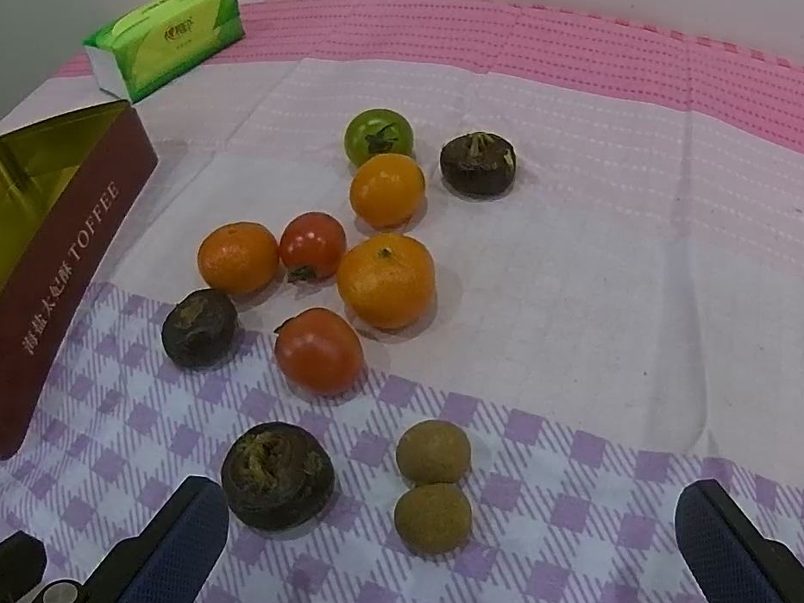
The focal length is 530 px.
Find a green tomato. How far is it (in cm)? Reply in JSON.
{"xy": [373, 133], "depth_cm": 26.6}
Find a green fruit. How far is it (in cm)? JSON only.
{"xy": [436, 449], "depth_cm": 17.3}
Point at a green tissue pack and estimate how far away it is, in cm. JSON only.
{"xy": [167, 35], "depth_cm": 37.1}
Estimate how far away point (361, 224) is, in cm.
26.4
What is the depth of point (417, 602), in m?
0.162
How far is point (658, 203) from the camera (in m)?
0.266
